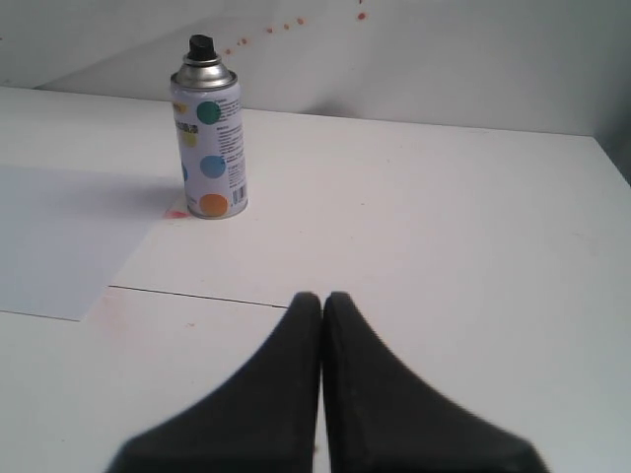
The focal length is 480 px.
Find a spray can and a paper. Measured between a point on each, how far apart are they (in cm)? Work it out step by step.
Spray can: at (208, 146), depth: about 43.9 cm
Paper: at (59, 241), depth: about 44.5 cm
Gap across the image: about 16.1 cm
Depth gap = 44.5 - 43.9 = 0.6 cm
Distance = sqrt(gap across the image^2 + depth gap^2) = sqrt(16.1^2 + 0.6^2) = 16.1 cm
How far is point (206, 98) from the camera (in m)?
0.414
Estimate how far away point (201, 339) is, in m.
0.351
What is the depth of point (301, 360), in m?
0.087
